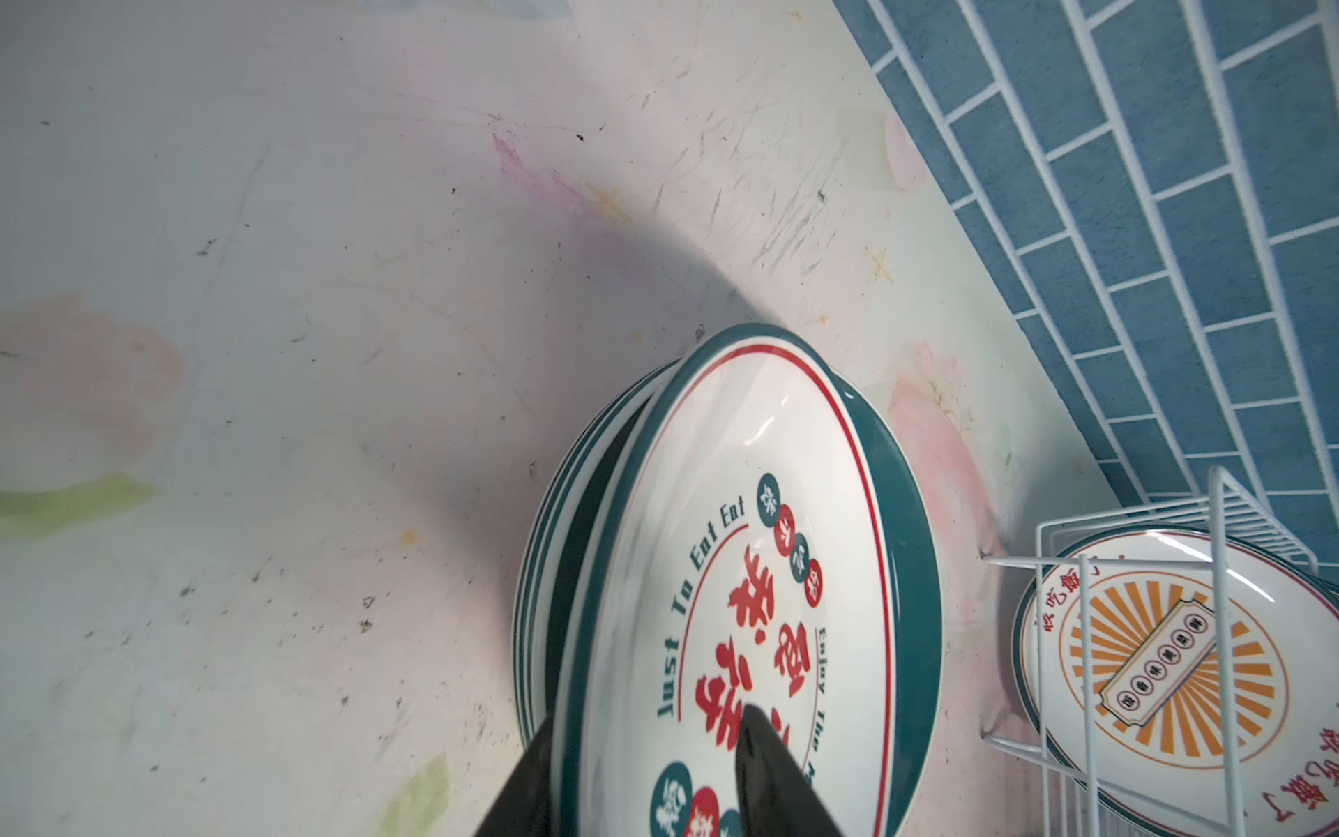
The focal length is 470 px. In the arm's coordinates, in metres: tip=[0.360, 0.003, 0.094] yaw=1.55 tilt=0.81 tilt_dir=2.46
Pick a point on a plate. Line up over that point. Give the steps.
Plate: at (1155, 652)
Spot straight below the gripper: (515, 645)
Offset right in the image ≈ 0.406 m
Offset up in the image ≈ -0.041 m
Image right, in the arm's axes = (cos(yaw), sin(yaw)) = (cos(1.55), sin(1.55)) = (0.021, 1.000)
Image up, in the arm's axes = (-sin(yaw), cos(yaw)) = (-1.000, 0.021)
Move = offset right · image right + offset up · image up = 0.406 · (0.021, 1.000) + (-0.041) · (-1.000, 0.021) = (0.050, 0.405) m
New position = tip + move = (0.360, 0.003) + (0.050, 0.405) = (0.410, 0.408) m
Length of the move = √(0.050² + 0.405²) = 0.408 m
Lined up before the move (within 0.02 m)? 0.408 ≥ 0.02, so no
